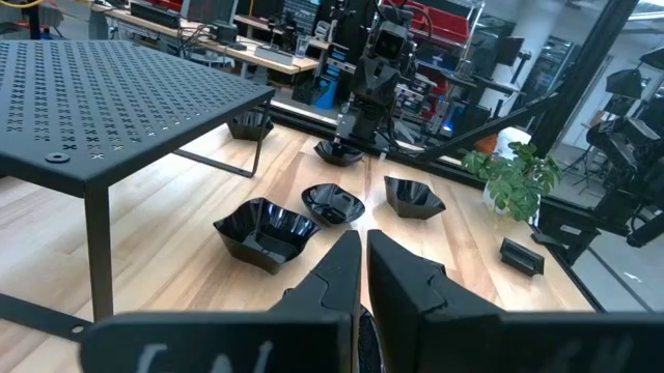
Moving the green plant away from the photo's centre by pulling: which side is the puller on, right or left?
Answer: right
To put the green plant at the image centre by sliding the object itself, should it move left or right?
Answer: left
